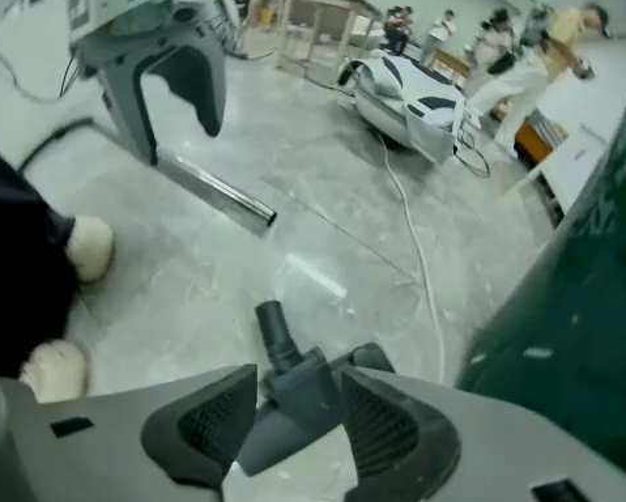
**Question:** Quick sanity check: the nozzle at (x=285, y=365) more than 100 millimetres out from the camera? Return a boolean.
**Answer:** true

**Question:** How much is the distance from point (x=458, y=364) to the nozzle at (x=285, y=365) (mm)?
**Answer:** 341 millimetres

**Question:** Please tell me whether point (x=396, y=196) or point (x=127, y=191) is farther from the camera.
**Answer:** point (x=396, y=196)

**Question:** What is the depth separation between point (x=229, y=220) and point (x=265, y=153), the farther of the two (mm)?
**Answer:** 111 millimetres

**Question:** Could you estimate how far point (x=458, y=364) is from the camera (mm)?
**Answer:** 305 millimetres

**Question:** i need the depth for point (x=475, y=201)
Use mm.
**Answer:** 607 millimetres

**Question:** Report the depth value at point (x=335, y=226). Use mm.
**Answer:** 390 millimetres

